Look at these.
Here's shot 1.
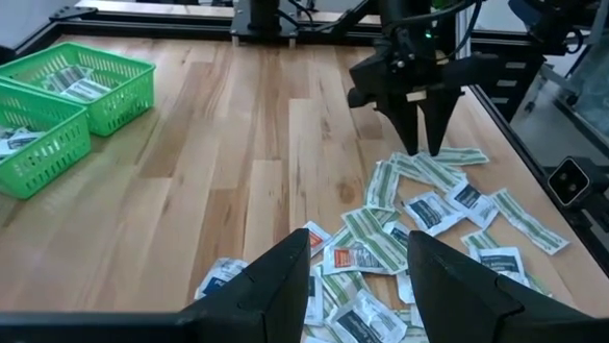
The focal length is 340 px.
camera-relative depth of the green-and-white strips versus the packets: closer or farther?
Farther
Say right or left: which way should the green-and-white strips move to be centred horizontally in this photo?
Left
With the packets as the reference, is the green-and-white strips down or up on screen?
Up
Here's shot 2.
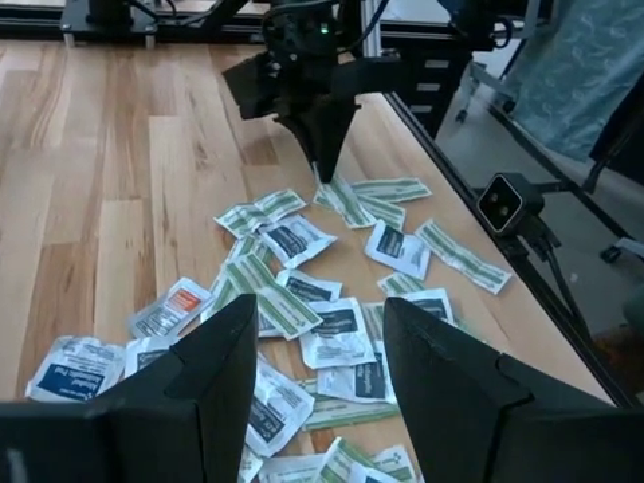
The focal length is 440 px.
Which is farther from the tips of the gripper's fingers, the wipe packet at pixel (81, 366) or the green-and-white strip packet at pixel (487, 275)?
The green-and-white strip packet
